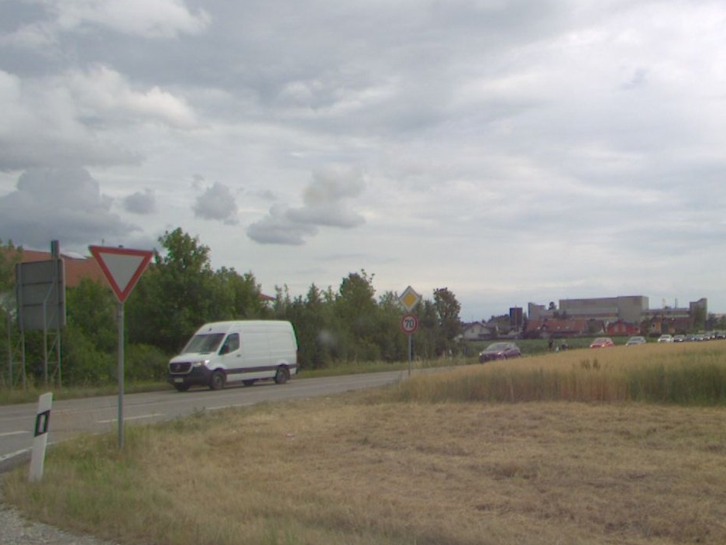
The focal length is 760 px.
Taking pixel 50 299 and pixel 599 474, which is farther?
pixel 50 299

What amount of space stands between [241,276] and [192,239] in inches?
252

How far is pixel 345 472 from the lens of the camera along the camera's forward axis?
9.17m

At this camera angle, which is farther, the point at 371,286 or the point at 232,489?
the point at 371,286

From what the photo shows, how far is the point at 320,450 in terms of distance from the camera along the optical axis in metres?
11.0

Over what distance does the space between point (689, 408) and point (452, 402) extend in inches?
215

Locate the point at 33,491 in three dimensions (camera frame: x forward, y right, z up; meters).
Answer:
(8.16, -3.22, -2.12)

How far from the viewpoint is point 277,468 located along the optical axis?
9.72 meters

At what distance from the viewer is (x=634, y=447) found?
10617mm

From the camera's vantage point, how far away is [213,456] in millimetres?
10970

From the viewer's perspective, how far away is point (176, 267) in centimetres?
4500

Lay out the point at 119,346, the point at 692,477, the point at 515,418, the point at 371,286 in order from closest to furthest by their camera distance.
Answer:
the point at 692,477, the point at 515,418, the point at 119,346, the point at 371,286

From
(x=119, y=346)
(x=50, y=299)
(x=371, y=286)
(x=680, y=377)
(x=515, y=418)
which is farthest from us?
(x=371, y=286)

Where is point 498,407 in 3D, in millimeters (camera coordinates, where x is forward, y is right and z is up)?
(16494, 2999, -2854)

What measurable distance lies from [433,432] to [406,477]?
3687 millimetres

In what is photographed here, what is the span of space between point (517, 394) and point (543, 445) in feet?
22.9

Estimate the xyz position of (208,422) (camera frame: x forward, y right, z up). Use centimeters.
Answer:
(1492, -284, -274)

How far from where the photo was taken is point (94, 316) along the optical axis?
42.4m

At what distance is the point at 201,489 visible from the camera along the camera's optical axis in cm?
849

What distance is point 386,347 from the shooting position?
60.5m

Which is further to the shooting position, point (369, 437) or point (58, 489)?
point (369, 437)

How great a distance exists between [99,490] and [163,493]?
627 mm

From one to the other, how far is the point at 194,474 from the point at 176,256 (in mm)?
36676
